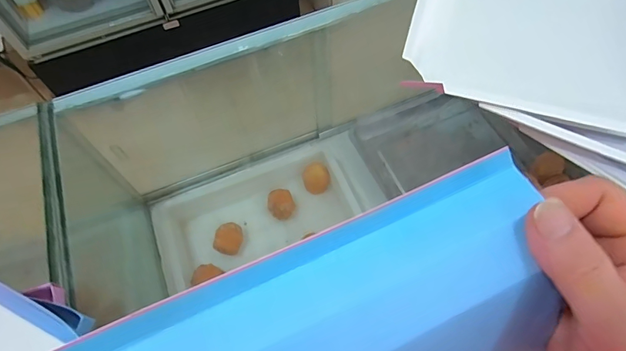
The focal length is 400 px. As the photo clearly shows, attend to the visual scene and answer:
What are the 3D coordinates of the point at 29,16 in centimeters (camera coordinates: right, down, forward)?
(-114.2, -64.0, 163.1)

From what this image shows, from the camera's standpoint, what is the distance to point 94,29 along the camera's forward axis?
1.692 meters

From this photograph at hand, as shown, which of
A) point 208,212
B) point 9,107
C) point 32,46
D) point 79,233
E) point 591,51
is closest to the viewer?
point 591,51

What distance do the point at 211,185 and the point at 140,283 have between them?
24.8 cm

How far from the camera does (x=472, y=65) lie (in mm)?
594

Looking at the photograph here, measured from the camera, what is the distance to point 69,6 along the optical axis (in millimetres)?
1624

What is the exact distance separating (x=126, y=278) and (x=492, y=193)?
2.461 feet

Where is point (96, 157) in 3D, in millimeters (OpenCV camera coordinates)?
(-399, -33, 746)

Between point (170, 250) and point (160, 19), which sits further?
point (160, 19)

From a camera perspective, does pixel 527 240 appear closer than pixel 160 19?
Yes

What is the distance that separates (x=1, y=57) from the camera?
166.6 centimetres

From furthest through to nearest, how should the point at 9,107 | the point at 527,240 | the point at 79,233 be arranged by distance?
the point at 9,107 > the point at 79,233 > the point at 527,240

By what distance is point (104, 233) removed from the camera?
2.475ft

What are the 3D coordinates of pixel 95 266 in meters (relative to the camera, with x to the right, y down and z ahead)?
(-0.395, 0.166, 0.734)

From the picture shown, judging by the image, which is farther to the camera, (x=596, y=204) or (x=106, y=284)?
(x=106, y=284)

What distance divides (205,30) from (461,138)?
4.387 ft

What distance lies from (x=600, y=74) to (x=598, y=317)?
485 mm

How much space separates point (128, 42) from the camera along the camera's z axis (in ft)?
5.731

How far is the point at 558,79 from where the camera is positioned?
541 mm

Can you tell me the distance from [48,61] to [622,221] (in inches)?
79.67

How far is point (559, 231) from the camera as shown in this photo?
169mm

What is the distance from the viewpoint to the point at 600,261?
16.4 centimetres

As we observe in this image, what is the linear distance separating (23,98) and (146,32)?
83.2cm
